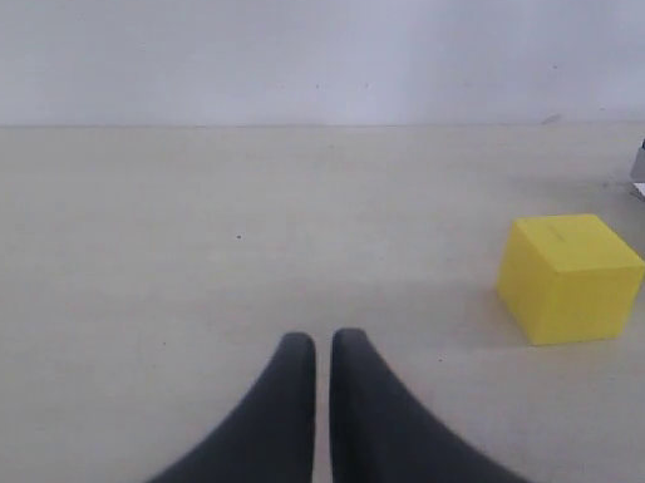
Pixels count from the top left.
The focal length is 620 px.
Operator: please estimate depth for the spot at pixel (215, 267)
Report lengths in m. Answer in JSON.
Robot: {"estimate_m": 0.448}
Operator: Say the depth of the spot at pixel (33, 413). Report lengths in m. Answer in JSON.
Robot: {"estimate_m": 0.333}
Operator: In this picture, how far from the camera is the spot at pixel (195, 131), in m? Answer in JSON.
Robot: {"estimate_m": 0.649}
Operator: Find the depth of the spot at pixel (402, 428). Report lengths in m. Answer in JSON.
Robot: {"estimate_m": 0.080}
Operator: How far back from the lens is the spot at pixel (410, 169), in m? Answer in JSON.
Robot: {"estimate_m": 0.597}
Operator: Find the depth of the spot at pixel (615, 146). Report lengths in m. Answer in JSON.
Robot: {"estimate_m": 0.666}
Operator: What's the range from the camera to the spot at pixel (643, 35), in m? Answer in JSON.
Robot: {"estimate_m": 0.661}
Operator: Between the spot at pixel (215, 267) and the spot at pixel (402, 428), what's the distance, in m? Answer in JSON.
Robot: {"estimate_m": 0.379}
